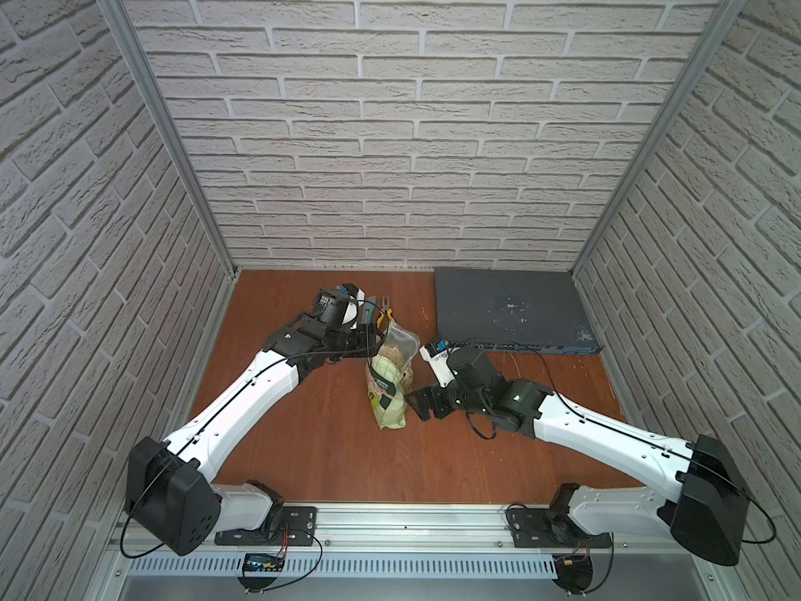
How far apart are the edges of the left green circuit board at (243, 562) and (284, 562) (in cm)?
8.9
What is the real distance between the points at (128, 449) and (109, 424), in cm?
9.5
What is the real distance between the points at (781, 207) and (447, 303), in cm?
70.4
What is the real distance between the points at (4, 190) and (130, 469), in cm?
43.4
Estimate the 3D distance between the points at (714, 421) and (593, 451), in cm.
46.1
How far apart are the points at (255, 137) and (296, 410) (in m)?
0.701
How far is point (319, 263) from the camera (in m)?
1.266
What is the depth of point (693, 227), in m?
0.795
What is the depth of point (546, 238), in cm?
117.8
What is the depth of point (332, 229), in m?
1.156
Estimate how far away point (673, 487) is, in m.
0.426
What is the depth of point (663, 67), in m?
0.800
